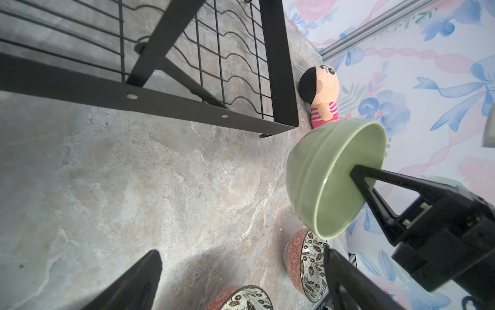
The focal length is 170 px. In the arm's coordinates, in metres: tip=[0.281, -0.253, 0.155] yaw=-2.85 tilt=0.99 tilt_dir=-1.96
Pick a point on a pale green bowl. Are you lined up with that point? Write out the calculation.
Pale green bowl: pixel (351, 132)
Where the gripper would land, going straight down: (156, 229)
Offset right in the picture ≈ 0.082 m
Offset up in the picture ≈ 0.078 m
Picture right, in the arm's axes = (cos(yaw), sin(yaw)) = (cos(-2.85), sin(-2.85)) = (-0.958, -0.287)
Picture up, in the arm's axes = (-sin(yaw), cos(yaw)) = (0.287, -0.958)
Move = offset right × picture right + offset up × picture up = 0.082 × (-0.958, -0.287) + 0.078 × (0.287, -0.958) = (-0.056, -0.098) m
Goal = tip + move = (0.281, -0.253) + (-0.056, -0.098) = (0.225, -0.351) m
Distance to move = √((-0.056)² + (-0.098)²) = 0.113 m
Lined up (within 0.02 m)? 0.113 ≥ 0.02, so no
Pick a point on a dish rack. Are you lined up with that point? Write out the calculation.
Dish rack: pixel (43, 69)
Where the gripper would land, going straight down: (156, 229)
Offset right in the picture ≈ -0.099 m
Offset up in the picture ≈ 0.102 m
Picture right, in the arm's axes = (cos(yaw), sin(yaw)) = (cos(-2.85), sin(-2.85)) = (-0.958, -0.287)
Picture up, in the arm's axes = (-sin(yaw), cos(yaw)) = (0.287, -0.958)
Move = offset right × picture right + offset up × picture up = -0.099 × (-0.958, -0.287) + 0.102 × (0.287, -0.958) = (0.124, -0.069) m
Goal = tip + move = (0.281, -0.253) + (0.124, -0.069) = (0.405, -0.322) m
Distance to move = √(0.124² + (-0.069)²) = 0.142 m
Lined up (within 0.02 m)? 0.142 ≥ 0.02, so no
